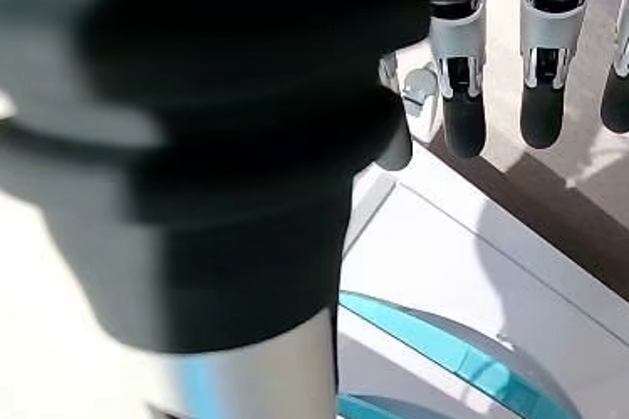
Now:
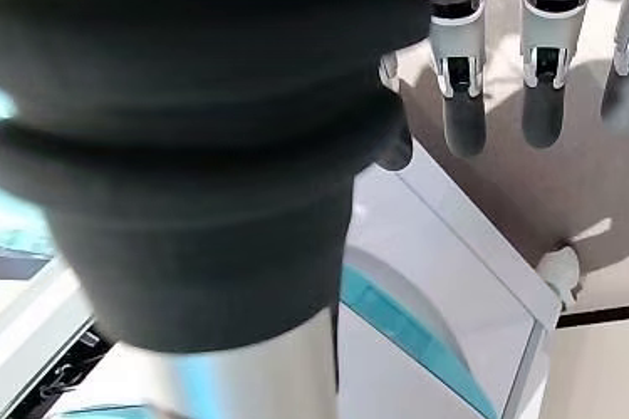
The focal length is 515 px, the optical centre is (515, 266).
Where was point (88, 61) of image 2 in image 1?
on the gripper
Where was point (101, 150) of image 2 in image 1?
on the gripper
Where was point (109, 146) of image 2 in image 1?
on the gripper
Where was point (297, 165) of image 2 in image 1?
on the gripper
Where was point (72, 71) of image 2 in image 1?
on the gripper
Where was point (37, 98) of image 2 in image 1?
on the gripper
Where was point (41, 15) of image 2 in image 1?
on the gripper
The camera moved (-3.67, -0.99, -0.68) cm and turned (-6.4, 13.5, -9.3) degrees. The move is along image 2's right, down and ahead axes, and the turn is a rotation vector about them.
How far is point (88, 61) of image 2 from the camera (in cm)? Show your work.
Match in image 1: it moves with the camera, so can't triangulate
Depth by eye ≈ 4.1 cm
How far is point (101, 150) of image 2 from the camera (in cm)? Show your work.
Match in image 1: it moves with the camera, so can't triangulate
Depth by eye ≈ 4.7 cm
